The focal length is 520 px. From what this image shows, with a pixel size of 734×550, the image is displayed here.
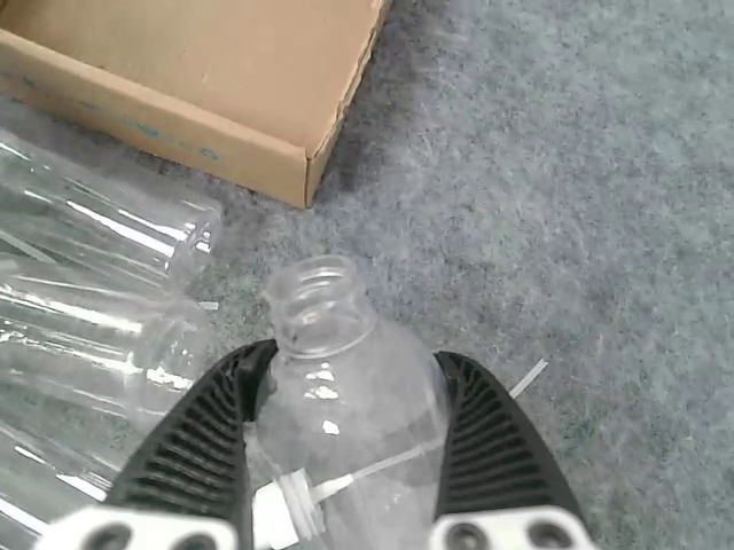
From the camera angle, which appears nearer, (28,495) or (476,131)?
(28,495)

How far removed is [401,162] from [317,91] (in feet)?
0.161

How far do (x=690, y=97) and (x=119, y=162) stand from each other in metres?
0.261

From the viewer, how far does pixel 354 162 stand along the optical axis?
22.6cm

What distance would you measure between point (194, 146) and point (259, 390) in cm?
10.8

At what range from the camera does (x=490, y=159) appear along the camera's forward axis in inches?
9.14

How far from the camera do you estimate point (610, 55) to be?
248mm

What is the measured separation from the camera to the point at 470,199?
0.228m

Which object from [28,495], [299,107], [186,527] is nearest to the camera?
[186,527]

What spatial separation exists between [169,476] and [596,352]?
18.4 centimetres

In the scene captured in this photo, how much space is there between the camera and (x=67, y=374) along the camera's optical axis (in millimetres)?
198

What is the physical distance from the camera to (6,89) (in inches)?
8.05

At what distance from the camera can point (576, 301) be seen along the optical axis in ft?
0.730

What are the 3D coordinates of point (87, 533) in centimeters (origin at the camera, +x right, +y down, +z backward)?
(-4.1, 3.6, -7.2)

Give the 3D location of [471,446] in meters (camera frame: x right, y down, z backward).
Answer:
(0.017, 0.031, -0.096)

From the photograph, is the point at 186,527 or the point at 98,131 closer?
the point at 186,527

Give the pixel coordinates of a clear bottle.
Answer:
(344, 417)

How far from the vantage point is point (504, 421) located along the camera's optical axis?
0.102 meters
